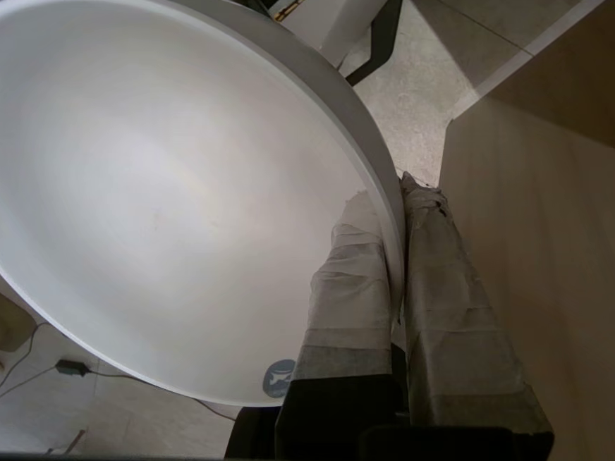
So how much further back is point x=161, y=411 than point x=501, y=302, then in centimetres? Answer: Approximately 134.1 centimetres
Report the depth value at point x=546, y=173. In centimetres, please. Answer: Approximately 46.5 centimetres
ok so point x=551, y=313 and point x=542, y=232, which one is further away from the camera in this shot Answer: Point x=542, y=232
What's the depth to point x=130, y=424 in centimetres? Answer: Approximately 181.0 centimetres
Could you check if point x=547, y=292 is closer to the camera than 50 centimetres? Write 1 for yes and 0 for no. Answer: 1
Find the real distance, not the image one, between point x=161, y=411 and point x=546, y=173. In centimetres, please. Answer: Approximately 165.0 centimetres
